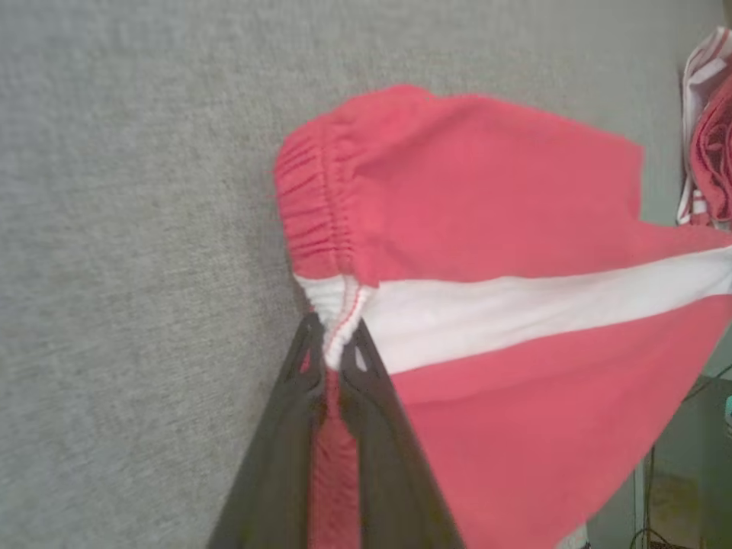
viewer distance to the garment located at x=492, y=229	14.4 cm
nearer the camera, the spot at pixel x=711, y=193 or the spot at pixel x=531, y=364	The spot at pixel x=531, y=364
the spot at pixel x=88, y=231 camera depth	8.8 cm
the spot at pixel x=49, y=43 depth	8.3 cm
